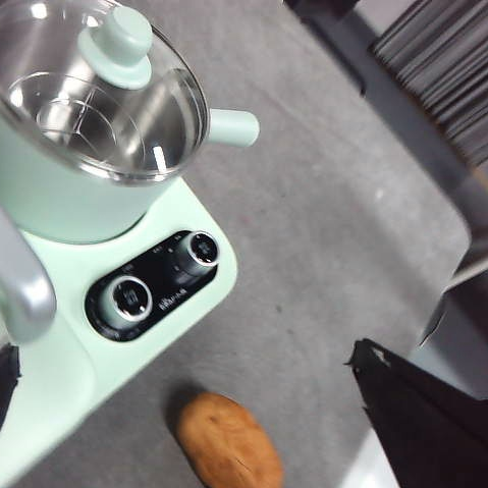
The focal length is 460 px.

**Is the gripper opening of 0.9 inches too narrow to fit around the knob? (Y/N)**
Y.

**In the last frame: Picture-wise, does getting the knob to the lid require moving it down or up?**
Up.

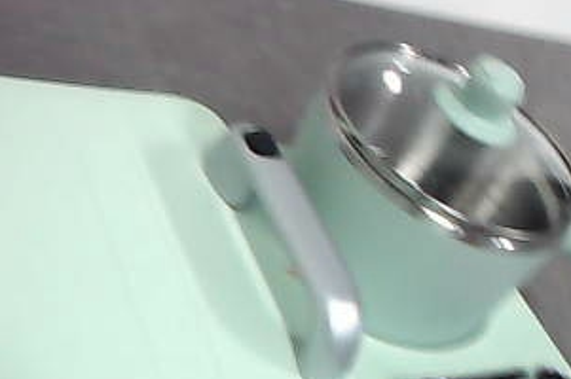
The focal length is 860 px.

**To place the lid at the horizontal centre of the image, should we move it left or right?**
Left.

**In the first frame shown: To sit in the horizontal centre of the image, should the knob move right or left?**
Right.

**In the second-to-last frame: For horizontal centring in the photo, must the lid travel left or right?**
Right.

